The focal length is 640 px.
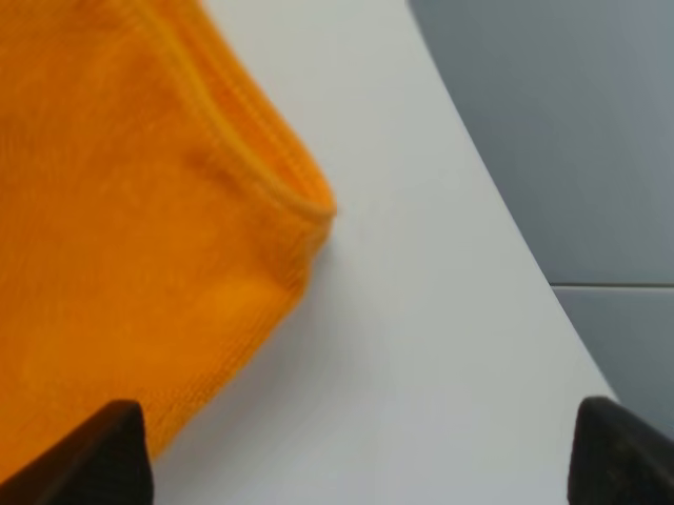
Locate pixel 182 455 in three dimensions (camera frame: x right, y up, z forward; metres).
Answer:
(-0.055, -0.071, 0.227)

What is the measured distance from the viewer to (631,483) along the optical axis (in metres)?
0.096

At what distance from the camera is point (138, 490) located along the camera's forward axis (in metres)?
0.113

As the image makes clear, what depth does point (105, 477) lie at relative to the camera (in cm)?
10.0

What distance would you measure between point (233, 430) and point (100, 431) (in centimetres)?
14.1

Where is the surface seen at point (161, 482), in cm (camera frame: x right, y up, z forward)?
(-6.1, -7.9, 22.2)

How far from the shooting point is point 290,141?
0.233m

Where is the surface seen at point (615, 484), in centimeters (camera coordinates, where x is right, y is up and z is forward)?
(4.3, -3.6, 10.0)

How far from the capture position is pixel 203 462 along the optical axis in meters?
0.232

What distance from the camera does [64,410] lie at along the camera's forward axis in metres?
0.195

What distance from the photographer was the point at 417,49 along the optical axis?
281mm

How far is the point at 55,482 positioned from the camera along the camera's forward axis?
0.088 meters

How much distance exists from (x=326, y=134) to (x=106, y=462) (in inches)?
6.96

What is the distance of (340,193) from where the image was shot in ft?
0.853
